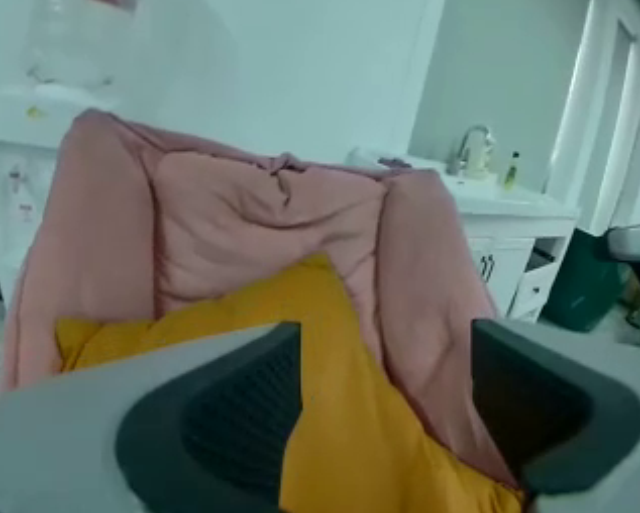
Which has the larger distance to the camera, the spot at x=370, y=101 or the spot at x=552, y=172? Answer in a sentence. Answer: It's the spot at x=552, y=172.
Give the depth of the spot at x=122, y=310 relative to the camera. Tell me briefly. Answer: About 35.6 centimeters from the camera.
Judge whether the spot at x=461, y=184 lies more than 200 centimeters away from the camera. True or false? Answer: false
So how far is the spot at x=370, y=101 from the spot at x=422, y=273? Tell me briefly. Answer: 84.5 centimeters or so.
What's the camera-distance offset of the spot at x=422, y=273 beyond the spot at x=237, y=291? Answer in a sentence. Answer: My estimate is 8.6 centimeters.
